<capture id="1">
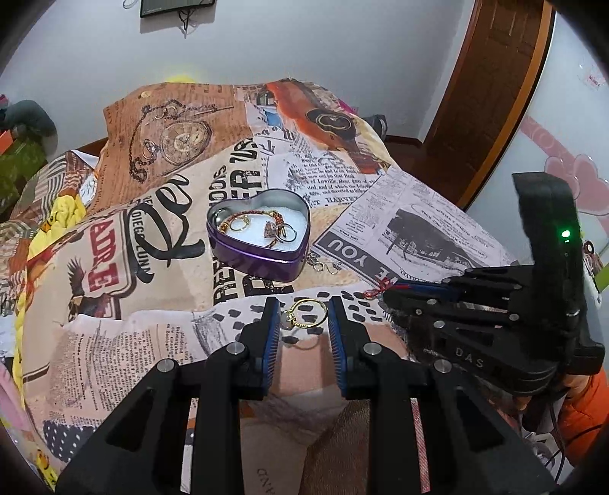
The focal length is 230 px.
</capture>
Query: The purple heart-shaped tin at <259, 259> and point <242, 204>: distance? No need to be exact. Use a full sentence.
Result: In the real scene, the purple heart-shaped tin at <259, 259> and point <242, 204> are separated by 8cm, point to point.
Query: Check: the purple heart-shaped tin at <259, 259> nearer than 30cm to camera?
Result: Yes
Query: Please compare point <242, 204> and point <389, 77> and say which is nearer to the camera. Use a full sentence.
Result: Of point <242, 204> and point <389, 77>, the lower depth value goes to point <242, 204>.
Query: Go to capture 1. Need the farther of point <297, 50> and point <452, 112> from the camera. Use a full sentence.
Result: Of point <297, 50> and point <452, 112>, the one farther from the camera is point <452, 112>.
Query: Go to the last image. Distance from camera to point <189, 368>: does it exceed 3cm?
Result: Yes
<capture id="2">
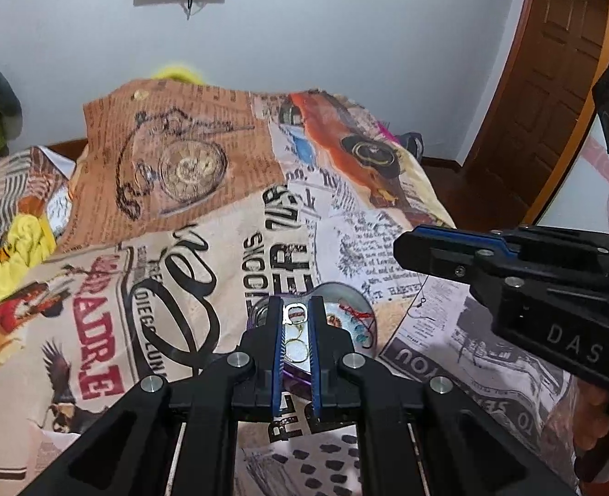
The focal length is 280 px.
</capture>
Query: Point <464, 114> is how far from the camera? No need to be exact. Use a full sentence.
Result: The camera is separated from point <464, 114> by 172cm.
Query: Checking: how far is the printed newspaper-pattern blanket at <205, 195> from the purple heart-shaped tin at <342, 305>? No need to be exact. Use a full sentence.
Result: In the real scene, the printed newspaper-pattern blanket at <205, 195> and the purple heart-shaped tin at <342, 305> are separated by 32cm, point to point.
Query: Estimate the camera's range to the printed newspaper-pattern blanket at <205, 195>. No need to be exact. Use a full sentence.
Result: The printed newspaper-pattern blanket at <205, 195> is at a depth of 45cm.
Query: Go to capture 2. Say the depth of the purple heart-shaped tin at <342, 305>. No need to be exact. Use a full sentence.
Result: By my estimate, the purple heart-shaped tin at <342, 305> is 23cm from the camera.
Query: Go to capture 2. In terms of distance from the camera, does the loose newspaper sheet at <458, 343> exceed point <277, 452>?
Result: Yes
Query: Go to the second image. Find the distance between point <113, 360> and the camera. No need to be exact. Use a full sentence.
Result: Relative to the camera, point <113, 360> sits at a depth of 18cm.
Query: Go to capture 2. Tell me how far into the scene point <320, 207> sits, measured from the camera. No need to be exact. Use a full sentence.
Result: From the lens, point <320, 207> is about 40cm away.
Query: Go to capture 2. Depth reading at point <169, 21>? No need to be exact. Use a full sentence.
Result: The distance between the lens and point <169, 21> is 83cm.
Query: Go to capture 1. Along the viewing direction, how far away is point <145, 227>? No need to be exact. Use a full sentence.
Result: In camera coordinates, point <145, 227> has a depth of 23cm.
